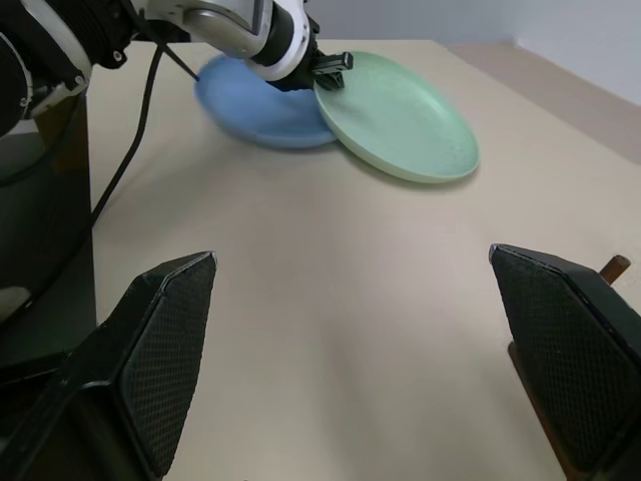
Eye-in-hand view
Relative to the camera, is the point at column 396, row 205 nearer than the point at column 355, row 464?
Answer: no
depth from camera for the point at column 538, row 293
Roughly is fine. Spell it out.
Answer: eight centimetres
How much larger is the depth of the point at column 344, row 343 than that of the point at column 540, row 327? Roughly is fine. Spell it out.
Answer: sixteen centimetres
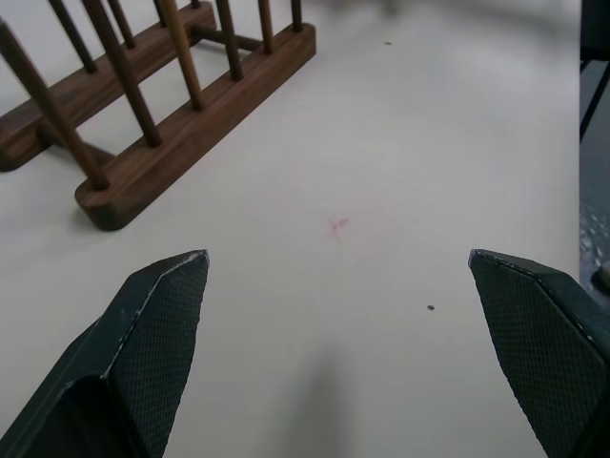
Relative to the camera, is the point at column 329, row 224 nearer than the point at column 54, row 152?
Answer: yes
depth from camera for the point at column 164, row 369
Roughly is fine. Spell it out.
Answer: seven centimetres
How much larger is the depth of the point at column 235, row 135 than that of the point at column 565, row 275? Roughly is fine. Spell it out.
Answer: sixteen centimetres
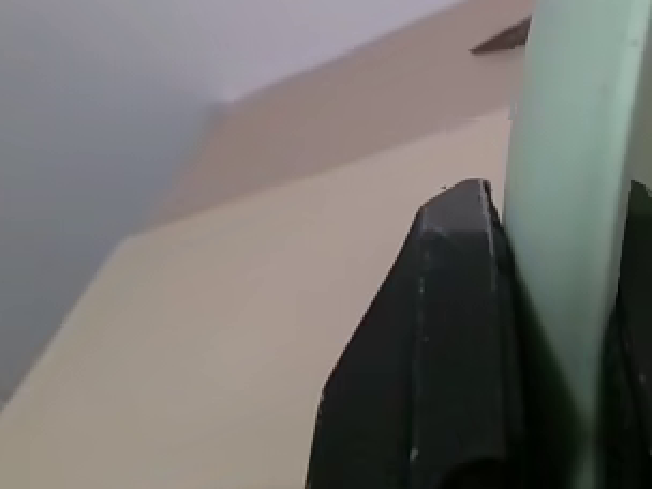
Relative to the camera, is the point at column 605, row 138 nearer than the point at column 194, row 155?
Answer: yes
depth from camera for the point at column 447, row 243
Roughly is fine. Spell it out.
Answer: seven centimetres
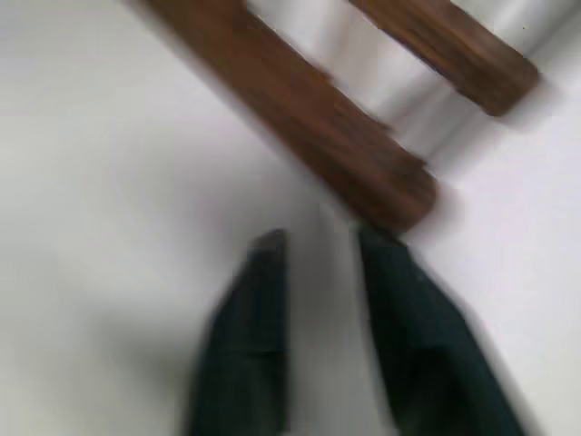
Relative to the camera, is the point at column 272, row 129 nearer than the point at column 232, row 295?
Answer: no
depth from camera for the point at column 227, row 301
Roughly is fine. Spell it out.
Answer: seven centimetres
